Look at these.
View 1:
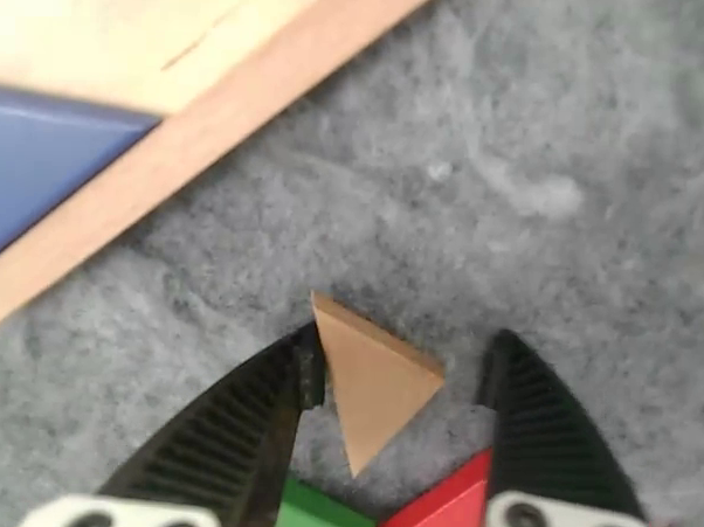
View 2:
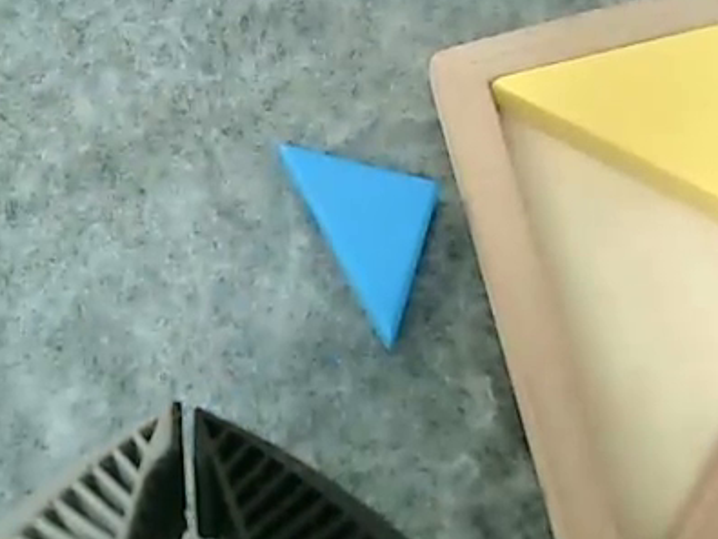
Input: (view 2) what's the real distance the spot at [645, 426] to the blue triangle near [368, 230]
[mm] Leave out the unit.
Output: 66
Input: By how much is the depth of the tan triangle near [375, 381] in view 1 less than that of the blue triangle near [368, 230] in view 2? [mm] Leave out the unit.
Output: 56
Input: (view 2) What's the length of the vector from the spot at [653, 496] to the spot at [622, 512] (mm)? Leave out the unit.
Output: 7
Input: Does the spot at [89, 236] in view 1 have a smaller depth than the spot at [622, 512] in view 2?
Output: Yes.
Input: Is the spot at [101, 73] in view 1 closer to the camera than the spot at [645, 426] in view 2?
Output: Yes.
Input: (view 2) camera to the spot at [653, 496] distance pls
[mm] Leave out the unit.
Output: 159
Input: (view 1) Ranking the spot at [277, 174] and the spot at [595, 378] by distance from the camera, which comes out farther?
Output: spot at [595, 378]
